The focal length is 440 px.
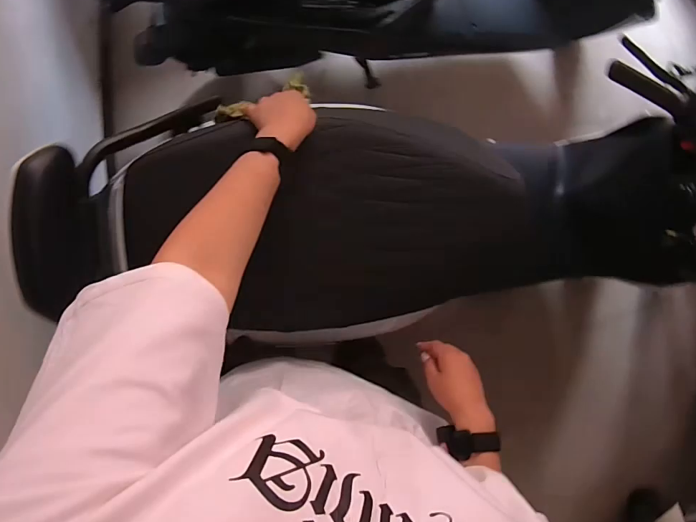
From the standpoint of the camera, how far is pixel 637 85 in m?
0.513

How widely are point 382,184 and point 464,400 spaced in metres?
0.338

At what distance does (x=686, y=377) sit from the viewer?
1.564 metres

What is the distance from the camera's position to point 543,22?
123.9cm

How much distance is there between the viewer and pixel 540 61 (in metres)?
1.463

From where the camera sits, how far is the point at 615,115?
1.497 m

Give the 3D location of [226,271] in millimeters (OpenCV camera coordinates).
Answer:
(-101, 9, 360)

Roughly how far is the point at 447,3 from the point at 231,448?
115.0cm

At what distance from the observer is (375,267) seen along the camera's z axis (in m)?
0.695

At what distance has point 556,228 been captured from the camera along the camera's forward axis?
1110mm

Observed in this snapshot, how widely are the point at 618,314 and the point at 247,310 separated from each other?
1539 millimetres

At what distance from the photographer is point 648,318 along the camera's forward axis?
1577mm

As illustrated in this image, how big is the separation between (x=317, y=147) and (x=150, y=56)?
75.5 cm

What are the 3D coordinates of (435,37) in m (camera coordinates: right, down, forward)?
(0.234, -0.580, 1.033)

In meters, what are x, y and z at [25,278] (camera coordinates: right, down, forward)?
(-0.318, 0.018, 0.352)

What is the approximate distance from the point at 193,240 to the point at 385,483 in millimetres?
233

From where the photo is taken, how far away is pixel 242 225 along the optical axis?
38.4 centimetres

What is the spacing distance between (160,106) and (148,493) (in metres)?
1.521
